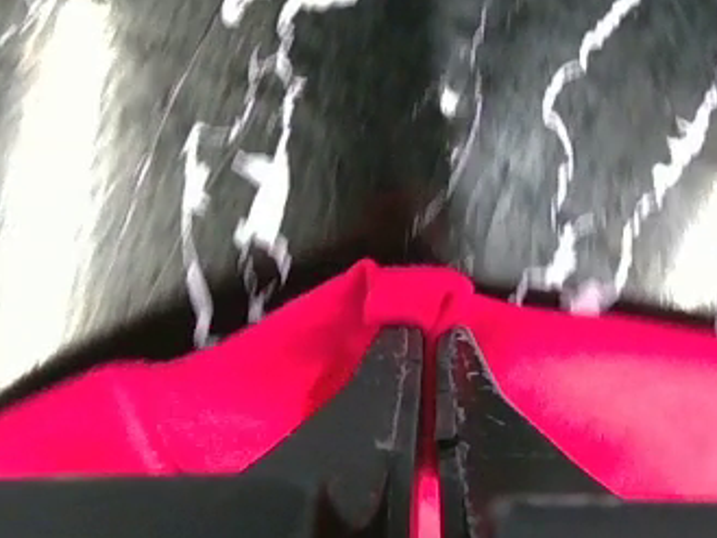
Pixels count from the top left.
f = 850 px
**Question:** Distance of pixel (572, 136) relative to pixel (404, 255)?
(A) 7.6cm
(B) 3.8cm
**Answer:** (B)

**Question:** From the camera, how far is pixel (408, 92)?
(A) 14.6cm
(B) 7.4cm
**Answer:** (A)

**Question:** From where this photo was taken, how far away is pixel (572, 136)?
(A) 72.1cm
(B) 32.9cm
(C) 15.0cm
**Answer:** (C)

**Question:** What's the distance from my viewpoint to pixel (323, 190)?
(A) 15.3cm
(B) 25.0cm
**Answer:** (A)

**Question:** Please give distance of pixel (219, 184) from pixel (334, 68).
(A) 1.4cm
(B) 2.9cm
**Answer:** (B)

